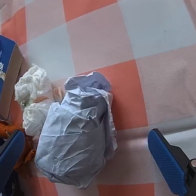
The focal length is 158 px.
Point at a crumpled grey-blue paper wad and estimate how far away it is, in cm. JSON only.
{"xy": [79, 133], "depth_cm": 9.7}
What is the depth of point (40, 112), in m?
0.127
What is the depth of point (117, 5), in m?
0.128
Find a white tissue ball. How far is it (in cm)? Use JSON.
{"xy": [34, 95], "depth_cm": 12.9}
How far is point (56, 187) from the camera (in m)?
0.160
